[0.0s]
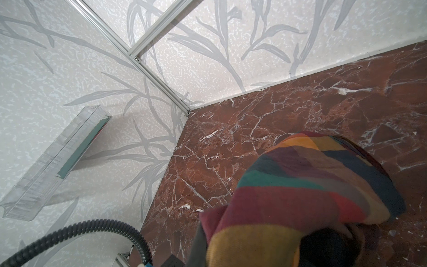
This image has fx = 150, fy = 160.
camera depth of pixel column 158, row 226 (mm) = 573
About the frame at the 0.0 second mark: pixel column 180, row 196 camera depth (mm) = 586
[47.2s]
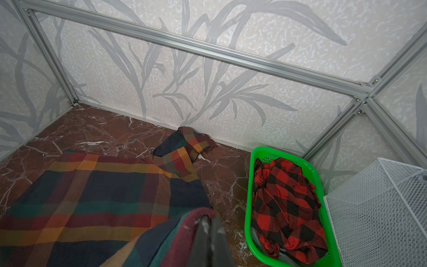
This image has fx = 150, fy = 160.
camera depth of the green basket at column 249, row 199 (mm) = 493
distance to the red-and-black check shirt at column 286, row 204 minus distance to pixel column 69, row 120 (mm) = -160
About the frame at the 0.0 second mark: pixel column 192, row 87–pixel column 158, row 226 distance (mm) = 608
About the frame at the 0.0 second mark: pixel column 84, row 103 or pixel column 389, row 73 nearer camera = pixel column 389, row 73
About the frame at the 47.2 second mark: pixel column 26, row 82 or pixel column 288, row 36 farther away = pixel column 26, row 82
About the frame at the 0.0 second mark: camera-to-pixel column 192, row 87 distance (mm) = 801
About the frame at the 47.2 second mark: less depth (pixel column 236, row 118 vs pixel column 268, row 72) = pixel column 268, row 72
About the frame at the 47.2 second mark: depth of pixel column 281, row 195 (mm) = 540
